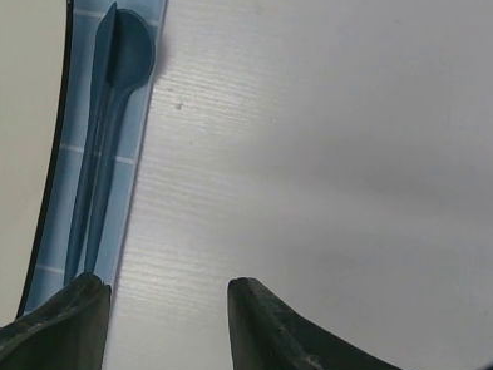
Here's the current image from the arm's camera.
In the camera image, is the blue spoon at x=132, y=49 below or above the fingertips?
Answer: above
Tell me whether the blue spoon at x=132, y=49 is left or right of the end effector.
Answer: left
